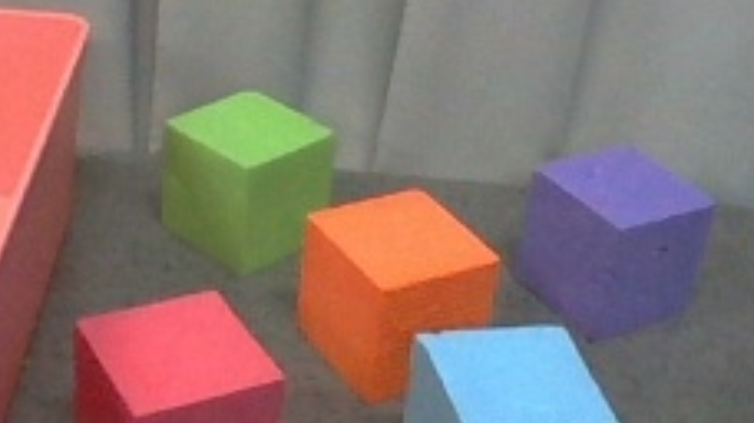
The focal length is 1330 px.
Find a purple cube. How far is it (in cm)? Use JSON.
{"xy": [620, 229], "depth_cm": 57.5}
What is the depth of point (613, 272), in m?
0.59
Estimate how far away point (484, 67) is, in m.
0.68
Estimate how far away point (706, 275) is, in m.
0.66
